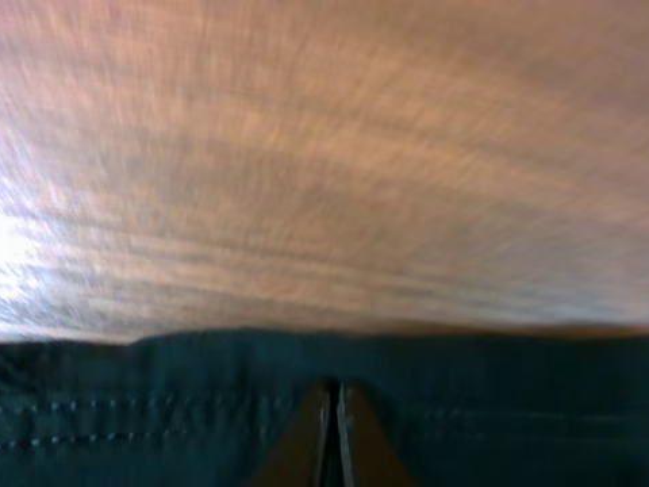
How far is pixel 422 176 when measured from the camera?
0.444 feet

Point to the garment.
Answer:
[110, 406]

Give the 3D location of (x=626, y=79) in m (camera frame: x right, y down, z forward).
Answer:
(0.111, -0.060, 0.156)

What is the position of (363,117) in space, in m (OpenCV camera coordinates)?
(0.012, -0.039, 0.136)

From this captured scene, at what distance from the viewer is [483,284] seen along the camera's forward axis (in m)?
0.132

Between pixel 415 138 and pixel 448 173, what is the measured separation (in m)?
0.015

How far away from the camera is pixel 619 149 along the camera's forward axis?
150 millimetres

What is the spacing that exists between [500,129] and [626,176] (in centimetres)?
4.9

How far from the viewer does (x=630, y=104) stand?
0.154 m

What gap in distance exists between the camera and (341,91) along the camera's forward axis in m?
0.136

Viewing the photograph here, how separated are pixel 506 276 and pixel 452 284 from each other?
0.018 metres

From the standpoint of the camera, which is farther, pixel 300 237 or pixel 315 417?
pixel 300 237

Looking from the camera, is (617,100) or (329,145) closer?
(329,145)

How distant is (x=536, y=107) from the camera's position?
0.480 feet

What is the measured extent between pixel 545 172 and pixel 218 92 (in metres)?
0.107

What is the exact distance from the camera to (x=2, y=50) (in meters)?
0.121

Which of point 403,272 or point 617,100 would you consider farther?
point 617,100

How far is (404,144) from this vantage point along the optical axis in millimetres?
136
